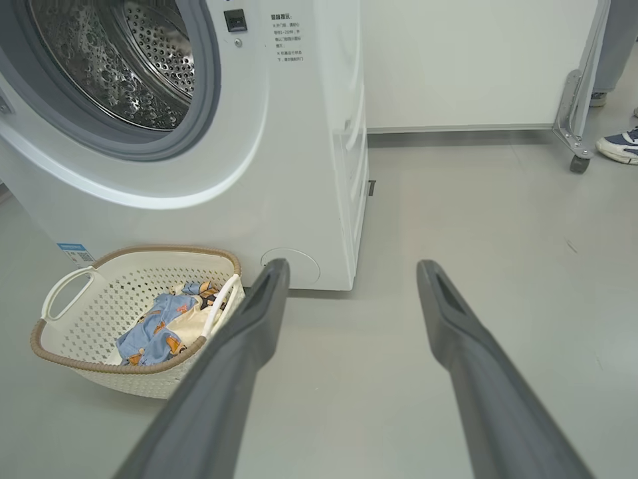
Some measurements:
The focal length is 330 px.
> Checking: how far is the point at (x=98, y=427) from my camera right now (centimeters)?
50.1 cm
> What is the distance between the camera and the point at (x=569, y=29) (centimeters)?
74.1 cm
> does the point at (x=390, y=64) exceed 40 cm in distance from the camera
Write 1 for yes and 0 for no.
1
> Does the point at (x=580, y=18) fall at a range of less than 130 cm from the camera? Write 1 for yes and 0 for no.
1
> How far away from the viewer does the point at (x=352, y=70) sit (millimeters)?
531 mm
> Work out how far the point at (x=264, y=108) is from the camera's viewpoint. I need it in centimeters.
39.1 cm
